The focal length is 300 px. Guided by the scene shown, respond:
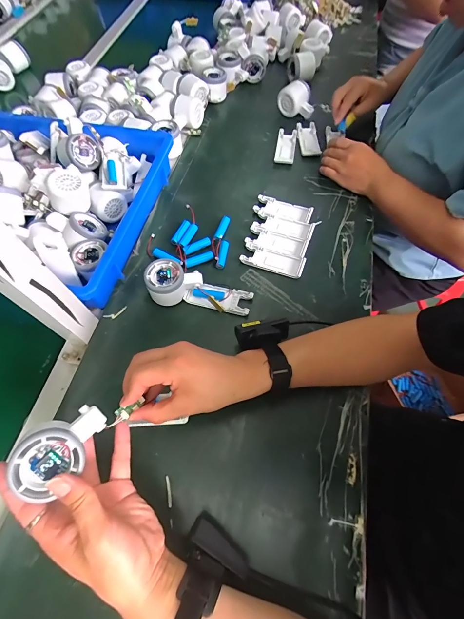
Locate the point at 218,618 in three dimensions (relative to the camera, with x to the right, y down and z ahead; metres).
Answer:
(-0.011, 0.261, 0.255)

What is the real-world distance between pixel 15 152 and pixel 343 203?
63.9 cm

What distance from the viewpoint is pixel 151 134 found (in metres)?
0.578

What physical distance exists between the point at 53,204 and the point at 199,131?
37.4cm

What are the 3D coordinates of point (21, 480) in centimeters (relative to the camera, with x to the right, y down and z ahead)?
(-17.4, 14.1, 24.9)

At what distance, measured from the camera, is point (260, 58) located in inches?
29.22

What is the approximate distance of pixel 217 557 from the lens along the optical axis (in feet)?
1.008

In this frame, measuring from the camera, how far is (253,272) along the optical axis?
50.7 cm

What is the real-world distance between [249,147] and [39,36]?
1174 millimetres

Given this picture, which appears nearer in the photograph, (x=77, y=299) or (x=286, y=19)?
(x=77, y=299)

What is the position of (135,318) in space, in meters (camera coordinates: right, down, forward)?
(-0.150, 0.013, 0.467)

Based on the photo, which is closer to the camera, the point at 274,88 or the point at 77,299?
the point at 77,299

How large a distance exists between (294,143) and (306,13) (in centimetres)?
59.3

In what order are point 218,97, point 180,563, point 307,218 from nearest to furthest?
point 180,563, point 307,218, point 218,97

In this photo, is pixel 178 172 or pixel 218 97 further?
pixel 218 97

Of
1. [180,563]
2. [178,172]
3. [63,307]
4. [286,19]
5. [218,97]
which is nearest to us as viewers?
[180,563]

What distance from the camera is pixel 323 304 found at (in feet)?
1.562

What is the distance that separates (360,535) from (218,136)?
75.9cm

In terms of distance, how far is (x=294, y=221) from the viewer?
55.1 centimetres

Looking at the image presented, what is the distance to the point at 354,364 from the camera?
14.70 inches

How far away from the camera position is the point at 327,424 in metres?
0.394

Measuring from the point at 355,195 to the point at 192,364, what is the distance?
47.2cm

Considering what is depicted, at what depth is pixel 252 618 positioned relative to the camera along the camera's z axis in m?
0.266
